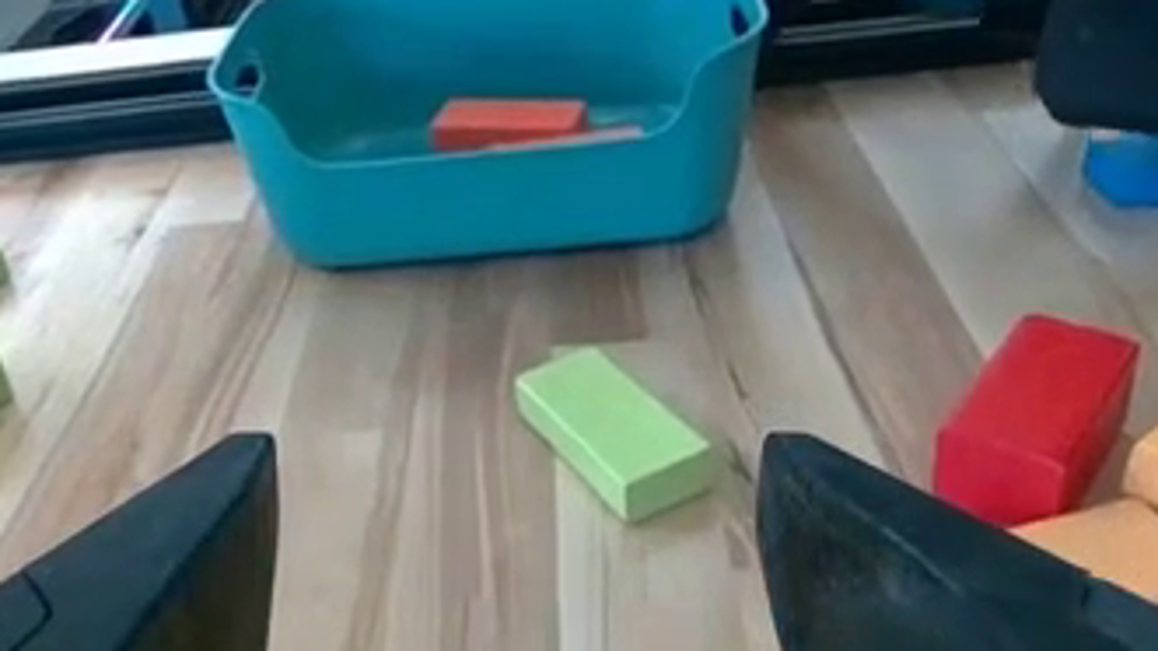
Prompt: Would you advise leaving a smaller empty area for the green block at 610,428 than for the teal bin at 617,22 on a desk?
(A) yes
(B) no
Response: A

Prompt: From the middle of the image, which direction, right or left, should a sideways sweep go so that it reaches the border having never met the red block at 1030,435?
(A) left
(B) right
Response: A

Prompt: Someone faces the lens and wants the green block at 610,428. Starting from the red block at 1030,435, which way should they reach, their right or left?
(A) right
(B) left
Response: A

Prompt: On a crowded shelf, which would be harder to squeeze into a gap, the green block at 610,428 or the teal bin at 617,22?
(A) the green block
(B) the teal bin
Response: B

